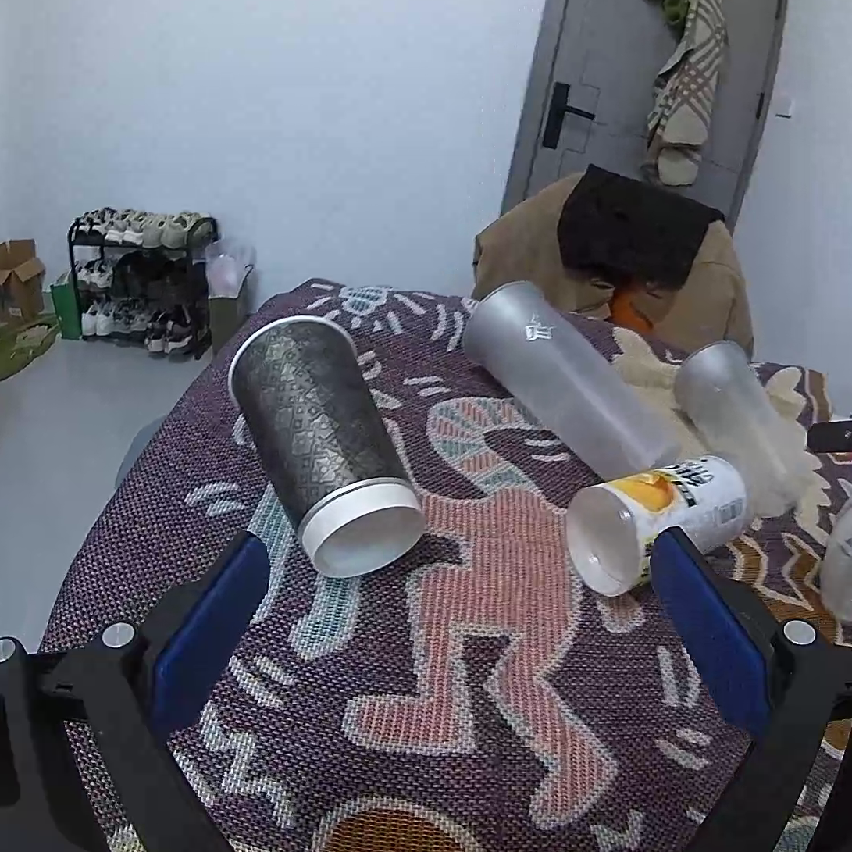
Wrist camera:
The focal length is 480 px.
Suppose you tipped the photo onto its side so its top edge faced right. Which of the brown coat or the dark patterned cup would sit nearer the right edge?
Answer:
the brown coat
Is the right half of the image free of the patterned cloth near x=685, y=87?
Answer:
no
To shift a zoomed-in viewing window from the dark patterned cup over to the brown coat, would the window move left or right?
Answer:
right
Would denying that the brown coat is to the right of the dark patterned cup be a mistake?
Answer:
yes
